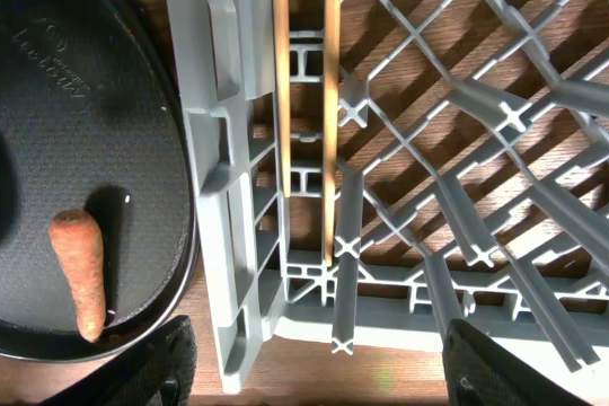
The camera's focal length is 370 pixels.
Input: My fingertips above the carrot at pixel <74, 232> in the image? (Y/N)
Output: N.
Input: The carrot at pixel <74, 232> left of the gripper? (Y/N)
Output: Y
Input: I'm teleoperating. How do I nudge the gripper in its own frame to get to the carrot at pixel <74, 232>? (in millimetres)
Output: Go 164 mm left, 51 mm down and 145 mm forward.
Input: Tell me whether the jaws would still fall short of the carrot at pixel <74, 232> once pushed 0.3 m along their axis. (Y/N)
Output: N
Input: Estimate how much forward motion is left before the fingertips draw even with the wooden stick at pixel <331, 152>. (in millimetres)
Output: Roughly 129 mm ahead of the tips.
